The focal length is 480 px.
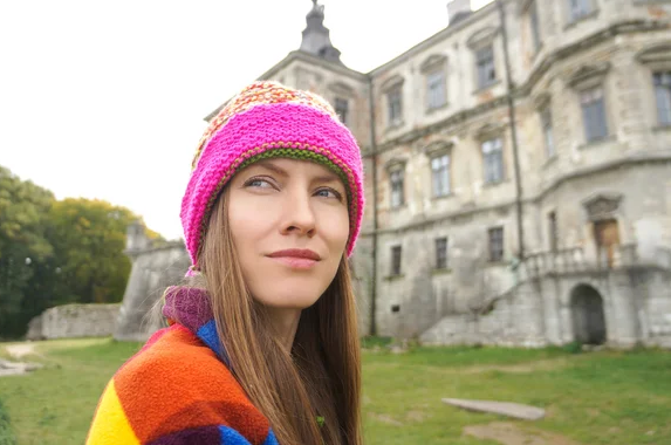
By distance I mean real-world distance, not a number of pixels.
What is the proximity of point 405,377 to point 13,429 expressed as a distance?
769 centimetres

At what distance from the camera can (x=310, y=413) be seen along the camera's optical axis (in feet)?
4.85

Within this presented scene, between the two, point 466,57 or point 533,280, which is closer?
point 533,280

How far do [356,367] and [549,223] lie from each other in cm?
1704

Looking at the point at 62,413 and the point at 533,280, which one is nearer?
the point at 62,413

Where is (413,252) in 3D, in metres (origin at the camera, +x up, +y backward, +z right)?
(-1.40, -22.51, 3.68)

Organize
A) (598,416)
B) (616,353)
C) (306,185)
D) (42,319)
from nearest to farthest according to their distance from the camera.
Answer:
1. (306,185)
2. (598,416)
3. (616,353)
4. (42,319)

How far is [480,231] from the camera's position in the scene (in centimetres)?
1998

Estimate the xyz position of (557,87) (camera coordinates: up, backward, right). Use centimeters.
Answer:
(456, -1617, 750)

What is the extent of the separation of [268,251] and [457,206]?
20.3 metres

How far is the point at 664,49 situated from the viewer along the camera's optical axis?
47.7ft

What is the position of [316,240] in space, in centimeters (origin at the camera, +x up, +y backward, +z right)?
(-6, -164, -6)

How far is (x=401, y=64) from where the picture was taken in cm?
2481

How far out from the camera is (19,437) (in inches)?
250

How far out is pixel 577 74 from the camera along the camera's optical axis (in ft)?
50.8

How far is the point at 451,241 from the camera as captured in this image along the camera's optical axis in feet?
68.9

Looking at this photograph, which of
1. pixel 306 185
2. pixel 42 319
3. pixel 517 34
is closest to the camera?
pixel 306 185

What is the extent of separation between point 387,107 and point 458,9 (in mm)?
6079

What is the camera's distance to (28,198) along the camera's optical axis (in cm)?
3428

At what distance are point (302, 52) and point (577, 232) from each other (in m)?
15.2

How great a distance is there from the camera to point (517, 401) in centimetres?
828

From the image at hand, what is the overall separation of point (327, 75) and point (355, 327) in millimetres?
23927

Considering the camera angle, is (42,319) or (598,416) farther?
(42,319)
